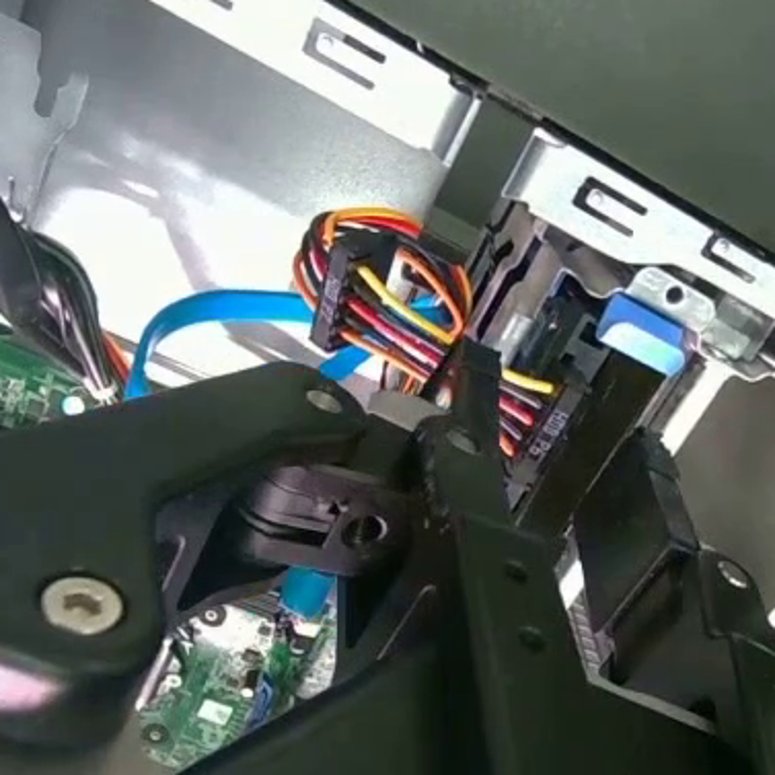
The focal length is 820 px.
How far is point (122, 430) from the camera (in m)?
0.087
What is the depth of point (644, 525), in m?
0.139
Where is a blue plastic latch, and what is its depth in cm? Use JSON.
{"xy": [632, 329], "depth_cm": 15.0}
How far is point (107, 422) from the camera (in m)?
0.087
